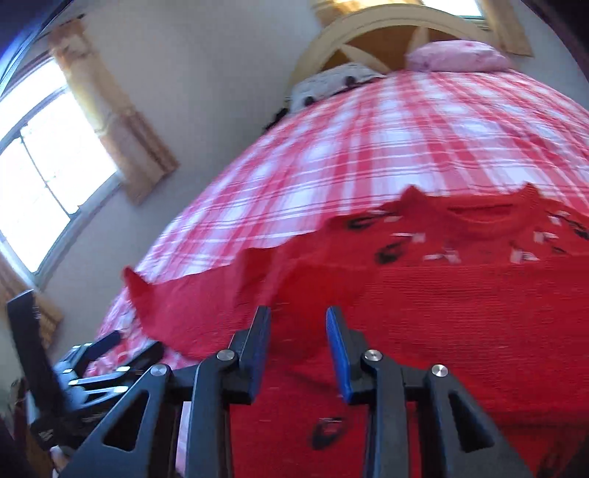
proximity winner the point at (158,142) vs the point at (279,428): point at (279,428)
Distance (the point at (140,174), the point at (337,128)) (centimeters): 128.1
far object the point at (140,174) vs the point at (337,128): point at (140,174)
